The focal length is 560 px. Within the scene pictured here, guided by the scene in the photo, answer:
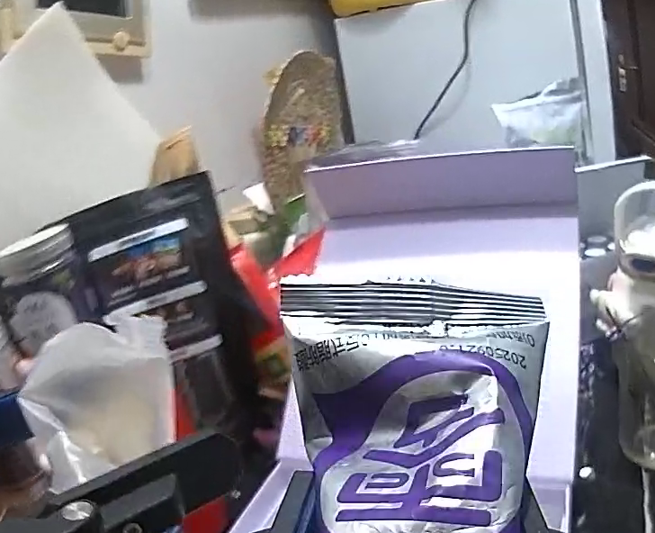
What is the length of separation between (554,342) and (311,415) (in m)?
0.295

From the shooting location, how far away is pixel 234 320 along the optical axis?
473 millimetres

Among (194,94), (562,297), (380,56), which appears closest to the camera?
(562,297)

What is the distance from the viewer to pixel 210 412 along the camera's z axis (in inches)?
18.61

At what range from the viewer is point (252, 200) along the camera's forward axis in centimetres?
78.0

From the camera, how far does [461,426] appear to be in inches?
4.00

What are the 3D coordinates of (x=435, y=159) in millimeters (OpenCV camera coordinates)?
(84, -86, 432)

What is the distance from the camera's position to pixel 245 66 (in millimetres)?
914

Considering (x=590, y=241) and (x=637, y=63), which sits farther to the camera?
(x=637, y=63)

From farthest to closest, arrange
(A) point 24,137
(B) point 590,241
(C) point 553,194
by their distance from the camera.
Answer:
(B) point 590,241 > (A) point 24,137 > (C) point 553,194

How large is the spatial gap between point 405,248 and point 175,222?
19.3 cm

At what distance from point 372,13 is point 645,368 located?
87.7 centimetres

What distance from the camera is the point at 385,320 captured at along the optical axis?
124 mm

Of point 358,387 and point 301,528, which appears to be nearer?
point 301,528

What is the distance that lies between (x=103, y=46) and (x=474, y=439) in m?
0.661

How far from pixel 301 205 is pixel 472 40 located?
1.610 ft

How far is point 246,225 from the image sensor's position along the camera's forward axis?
2.622ft

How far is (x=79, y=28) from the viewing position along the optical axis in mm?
564

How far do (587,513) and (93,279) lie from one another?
0.437 metres

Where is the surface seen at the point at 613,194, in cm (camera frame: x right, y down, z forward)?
(34.3, -9.6, 60.9)

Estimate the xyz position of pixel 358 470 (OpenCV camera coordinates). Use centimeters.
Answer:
(0.5, 3.9, 10.2)

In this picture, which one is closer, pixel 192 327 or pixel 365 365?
pixel 365 365

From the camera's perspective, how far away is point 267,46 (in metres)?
0.974
